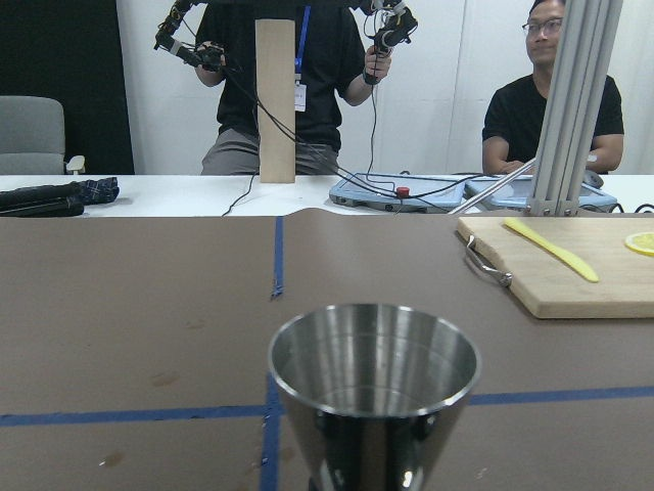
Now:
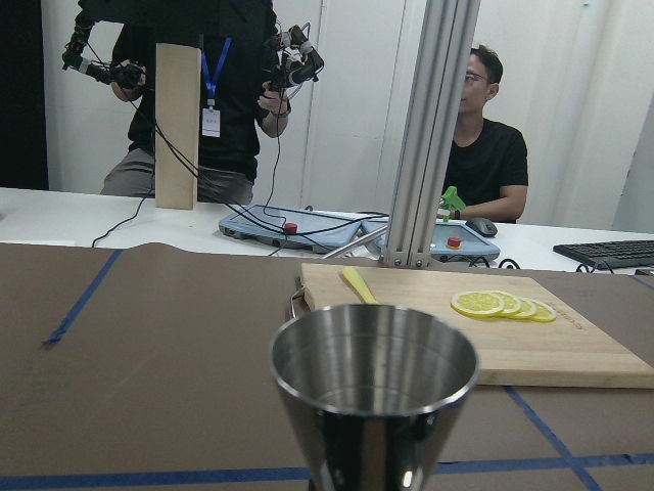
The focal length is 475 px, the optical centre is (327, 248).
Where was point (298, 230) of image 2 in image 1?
[410, 193]
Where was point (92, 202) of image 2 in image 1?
[202, 181]
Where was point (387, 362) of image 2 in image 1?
moved
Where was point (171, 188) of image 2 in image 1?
[273, 163]
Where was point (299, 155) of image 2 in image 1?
[369, 125]
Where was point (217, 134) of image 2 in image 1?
[302, 108]
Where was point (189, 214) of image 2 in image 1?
[293, 187]
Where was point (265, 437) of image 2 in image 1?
[515, 365]
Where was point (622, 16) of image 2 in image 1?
out of view
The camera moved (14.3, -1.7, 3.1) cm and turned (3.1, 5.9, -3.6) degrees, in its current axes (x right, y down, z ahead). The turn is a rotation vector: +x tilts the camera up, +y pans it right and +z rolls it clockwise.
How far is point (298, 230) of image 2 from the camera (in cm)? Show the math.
Same point in image 1: (410, 193)
Lens distortion: small
Corrected for the turn = (410, 193) rotated by (-3.1, -5.9, 3.6) degrees = (362, 223)
Disparity in x = 362 - 298 = 64 px
Pixels from centre = 362 - 327 = 35 px
Depth = (focal length * move right - pixels from centre * move ahead) / disparity = (475 * 14.3 - 35 * 3.1) / 64 = (6792.5 - 108.5) / 64 = 6684 / 64 = 104.4 cm
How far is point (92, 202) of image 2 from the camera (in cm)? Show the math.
Same point in image 1: (202, 181)
Lens distortion: small
Corrected for the turn = (202, 181) rotated by (-3.1, -5.9, 3.6) degrees = (153, 196)
Disparity in x = 153 - 92 = 61 px
Pixels from centre = 153 - 327 = -174 px
Depth = (focal length * move right - pixels from centre * move ahead) / disparity = (475 * 14.3 - (-174) * 3.1) / 61 = (6792.5 - (-539.4)) / 61 = 7331.9 / 61 = 120.2 cm
